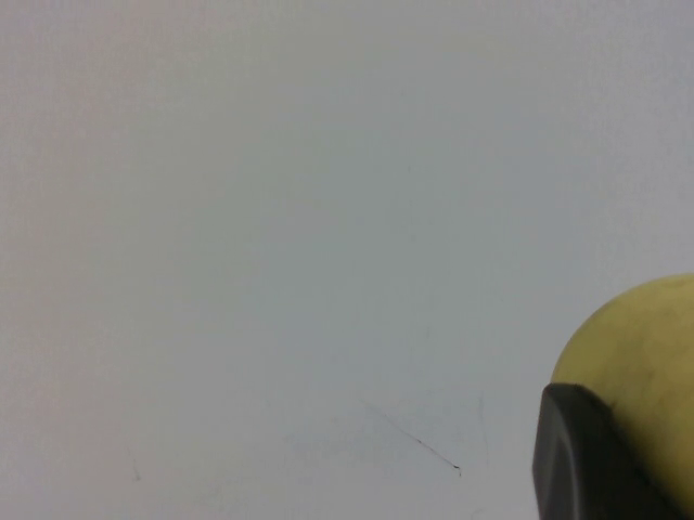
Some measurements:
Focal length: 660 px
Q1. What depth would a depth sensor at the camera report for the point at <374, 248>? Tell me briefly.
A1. Roughly 517 millimetres.

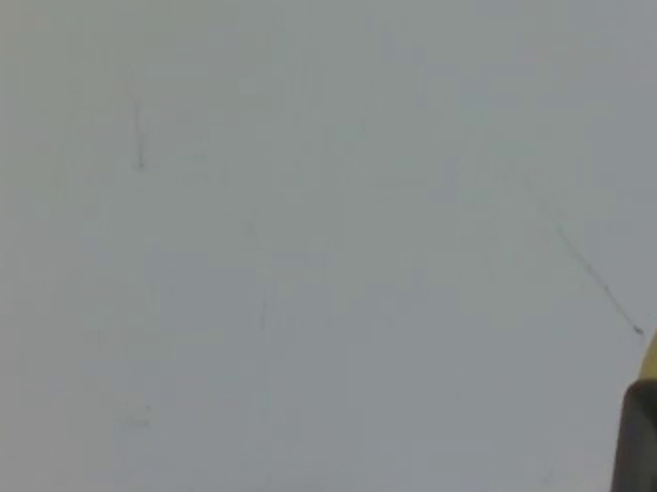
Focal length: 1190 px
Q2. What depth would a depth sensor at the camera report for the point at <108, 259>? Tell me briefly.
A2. Roughly 476 millimetres.

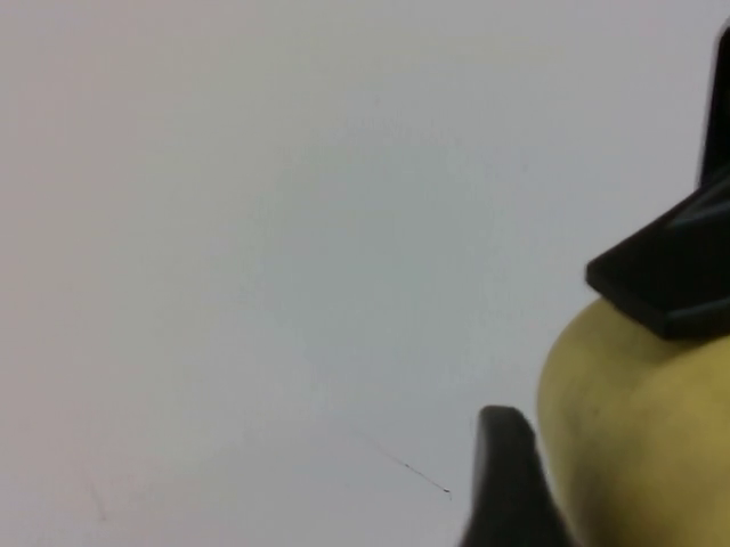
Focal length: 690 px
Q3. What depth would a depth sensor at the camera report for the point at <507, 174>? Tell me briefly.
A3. Roughly 525 millimetres.

